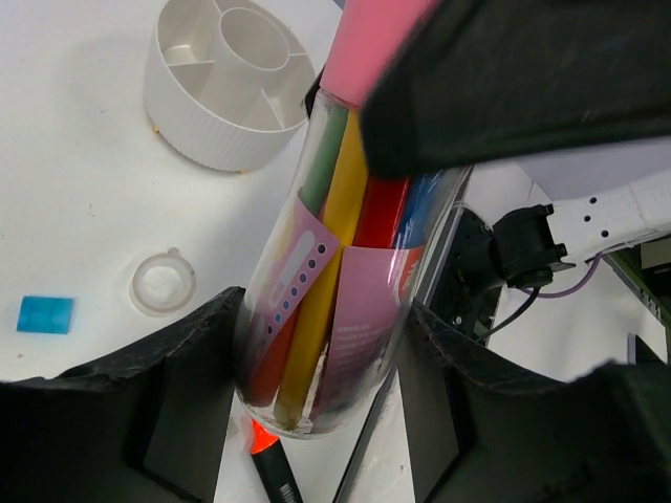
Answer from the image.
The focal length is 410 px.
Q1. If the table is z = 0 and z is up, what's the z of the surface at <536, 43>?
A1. 13.5 inches

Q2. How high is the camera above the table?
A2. 14.3 inches

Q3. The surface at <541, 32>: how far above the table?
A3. 13.5 inches

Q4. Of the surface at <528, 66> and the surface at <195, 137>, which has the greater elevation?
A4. the surface at <528, 66>

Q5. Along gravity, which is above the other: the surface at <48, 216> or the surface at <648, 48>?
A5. the surface at <648, 48>

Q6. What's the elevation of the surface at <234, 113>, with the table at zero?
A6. 2.6 inches

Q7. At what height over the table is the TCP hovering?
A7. 9.4 inches

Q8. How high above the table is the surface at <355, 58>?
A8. 12.3 inches

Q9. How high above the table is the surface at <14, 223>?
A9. 0.0 inches

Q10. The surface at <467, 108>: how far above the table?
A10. 13.1 inches

